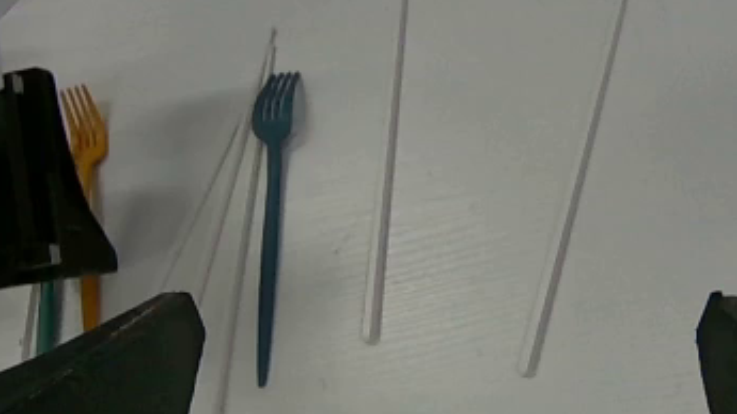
Question: Is the orange fork at (88, 129) farther from the right or left edge of the photo?
Answer: Right

Question: Swinging the camera to the right, is the orange fork at (88, 129) lost from view earlier or later than the middle of the current shot?
Answer: Earlier

Question: Would pushing the blue fork at (276, 112) toward the gripper mean moving it leftward in the camera's view?
Answer: No

Question: A stop to keep the blue fork at (276, 112) from being dragged toward the gripper should go on which side of the blue fork at (276, 112), left or right, in the camera's view?
Answer: Right

